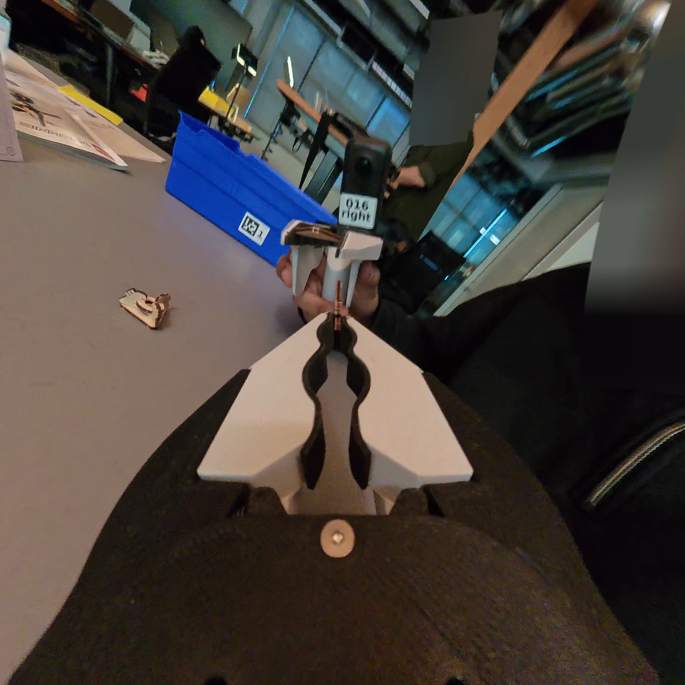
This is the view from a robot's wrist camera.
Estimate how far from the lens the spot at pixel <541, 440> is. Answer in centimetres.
The spot at pixel <541, 440> sits 24.3 cm from the camera.

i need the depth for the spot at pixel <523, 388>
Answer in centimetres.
From the lens, the spot at pixel <523, 388> is about 27.9 cm away.

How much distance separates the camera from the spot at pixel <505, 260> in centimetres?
The distance from the camera to the spot at pixel <505, 260> comes out to 358.3 cm.

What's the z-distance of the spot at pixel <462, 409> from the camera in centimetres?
From the lens, the spot at pixel <462, 409> is about 8.1 cm away.

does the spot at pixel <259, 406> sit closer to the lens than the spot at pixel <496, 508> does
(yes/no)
No

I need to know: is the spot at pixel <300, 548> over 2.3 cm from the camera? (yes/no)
Yes

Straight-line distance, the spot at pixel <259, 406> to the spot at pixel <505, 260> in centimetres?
The Euclidean distance from the spot at pixel <259, 406> to the spot at pixel <505, 260> measures 419.2 cm.

